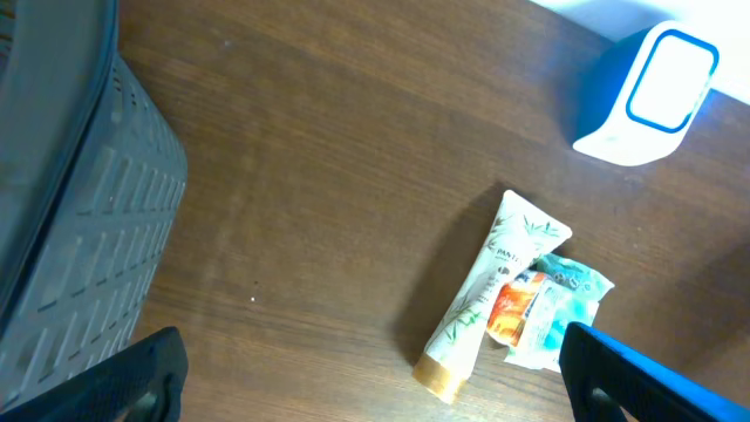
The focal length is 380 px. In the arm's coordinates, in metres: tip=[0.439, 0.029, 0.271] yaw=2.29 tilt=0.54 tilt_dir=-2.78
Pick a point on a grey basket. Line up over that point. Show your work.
Grey basket: pixel (87, 267)
Spot straight below the gripper: (315, 258)
Offset right in the picture ~ -0.108 m
Offset up in the picture ~ 0.012 m (measured parallel to the ground, though from here the point appears below the landing spot)
Picture right, in the arm's axes = (cos(yaw), sin(yaw)) = (cos(2.29), sin(2.29)) = (-0.659, 0.752)
Picture up, in the arm's axes = (-sin(yaw), cos(yaw)) = (-0.752, -0.659)
Move = offset right * picture right + offset up * picture up = -0.108 * (-0.659, 0.752) + 0.012 * (-0.752, -0.659) = (0.062, -0.089) m
Target = tip + move = (0.439, 0.029) + (0.062, -0.089) = (0.501, -0.060) m
Length of the move = sqrt(0.062**2 + (-0.089)**2) = 0.108 m
Lined up to begin with (within 0.02 m)? 0.108 >= 0.02, so no
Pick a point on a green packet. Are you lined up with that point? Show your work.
Green packet: pixel (564, 305)
Spot straight below the gripper: (315, 258)
Offset right in the picture ~ 0.236 m
Offset up in the picture ~ -0.043 m
Picture right, in the arm's axes = (cos(yaw), sin(yaw)) = (cos(2.29), sin(2.29)) = (-0.659, 0.752)
Picture up, in the arm's axes = (-sin(yaw), cos(yaw)) = (-0.752, -0.659)
Move = offset right * picture right + offset up * picture up = 0.236 * (-0.659, 0.752) + (-0.043) * (-0.752, -0.659) = (-0.123, 0.206) m
Target = tip + move = (0.439, 0.029) + (-0.123, 0.206) = (0.316, 0.235) m
Length of the move = sqrt((-0.123)**2 + 0.206**2) = 0.240 m
Lined up (within 0.02 m)? 0.240 >= 0.02, so no
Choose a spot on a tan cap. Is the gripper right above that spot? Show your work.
Tan cap: pixel (443, 382)
Spot straight below the gripper: (315, 258)
Offset right in the picture ~ 0.117 m
Offset up in the picture ~ -0.113 m
Picture right, in the arm's axes = (cos(yaw), sin(yaw)) = (cos(2.29), sin(2.29)) = (-0.659, 0.752)
Picture up, in the arm's axes = (-sin(yaw), cos(yaw)) = (-0.752, -0.659)
Move = offset right * picture right + offset up * picture up = 0.117 * (-0.659, 0.752) + (-0.113) * (-0.752, -0.659) = (0.008, 0.162) m
Target = tip + move = (0.439, 0.029) + (0.008, 0.162) = (0.447, 0.191) m
Length of the move = sqrt(0.008**2 + 0.162**2) = 0.162 m
Lined up (within 0.02 m)? 0.162 >= 0.02, so no
